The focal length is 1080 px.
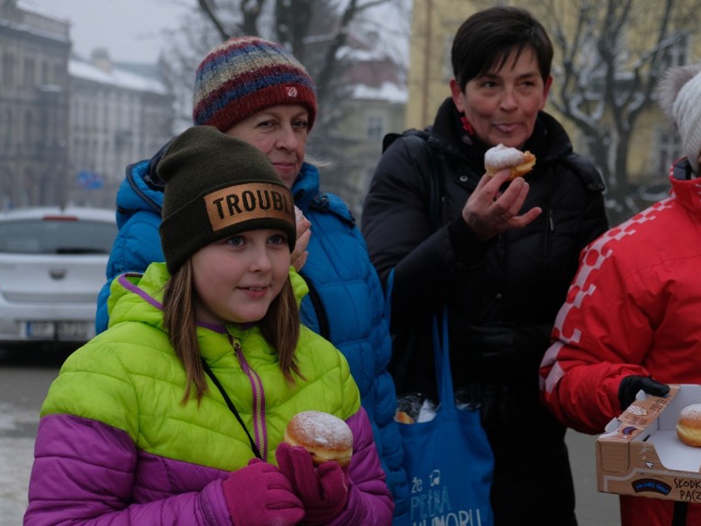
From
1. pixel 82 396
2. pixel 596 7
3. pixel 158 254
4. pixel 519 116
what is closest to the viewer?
pixel 82 396

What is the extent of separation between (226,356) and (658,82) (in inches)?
79.1

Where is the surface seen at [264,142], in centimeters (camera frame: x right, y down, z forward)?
(-22, -31, 278)

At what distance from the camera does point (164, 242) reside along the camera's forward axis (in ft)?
7.99

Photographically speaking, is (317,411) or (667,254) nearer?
(317,411)

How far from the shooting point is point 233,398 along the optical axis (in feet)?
7.66

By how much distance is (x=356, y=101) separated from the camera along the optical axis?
65.2m

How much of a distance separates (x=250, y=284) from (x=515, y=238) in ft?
3.72

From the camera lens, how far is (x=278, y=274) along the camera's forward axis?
2408 millimetres

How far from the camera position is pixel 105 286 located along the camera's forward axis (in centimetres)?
266

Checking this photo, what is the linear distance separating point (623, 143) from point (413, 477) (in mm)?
29873

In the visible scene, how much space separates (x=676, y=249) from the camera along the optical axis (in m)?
2.86

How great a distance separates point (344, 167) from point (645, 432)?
42633mm

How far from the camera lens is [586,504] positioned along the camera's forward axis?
6.42 meters

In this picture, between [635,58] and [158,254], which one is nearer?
[158,254]

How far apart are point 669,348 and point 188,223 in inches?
52.2

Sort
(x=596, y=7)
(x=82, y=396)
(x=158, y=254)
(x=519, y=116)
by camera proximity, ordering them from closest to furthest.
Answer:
(x=82, y=396), (x=158, y=254), (x=519, y=116), (x=596, y=7)

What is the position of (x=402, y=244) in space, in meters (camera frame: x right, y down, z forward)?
(0.15, -0.05, 3.21)

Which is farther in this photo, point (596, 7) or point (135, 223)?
point (596, 7)

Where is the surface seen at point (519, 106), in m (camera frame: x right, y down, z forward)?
(0.50, -0.46, 3.21)

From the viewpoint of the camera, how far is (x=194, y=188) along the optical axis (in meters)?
2.39

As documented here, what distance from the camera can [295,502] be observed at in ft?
6.82

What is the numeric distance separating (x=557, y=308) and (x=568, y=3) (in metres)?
32.3
